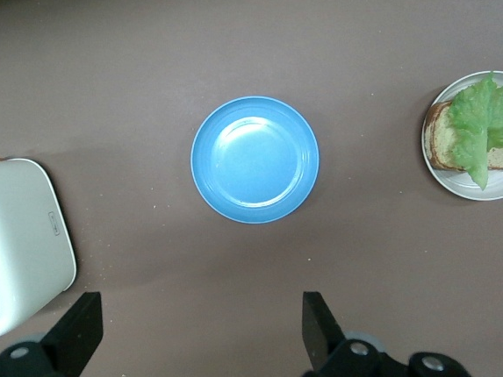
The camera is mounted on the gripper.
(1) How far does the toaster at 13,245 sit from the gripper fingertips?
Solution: approximately 36.7 cm
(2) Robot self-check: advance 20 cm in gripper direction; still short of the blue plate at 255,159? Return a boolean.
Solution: true
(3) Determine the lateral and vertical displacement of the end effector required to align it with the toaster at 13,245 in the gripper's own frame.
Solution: 25.6 cm left, 5.5 cm down
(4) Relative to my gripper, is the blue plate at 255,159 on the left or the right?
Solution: right
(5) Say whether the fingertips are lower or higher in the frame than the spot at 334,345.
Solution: higher
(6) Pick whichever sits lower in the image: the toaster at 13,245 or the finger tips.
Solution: the finger tips
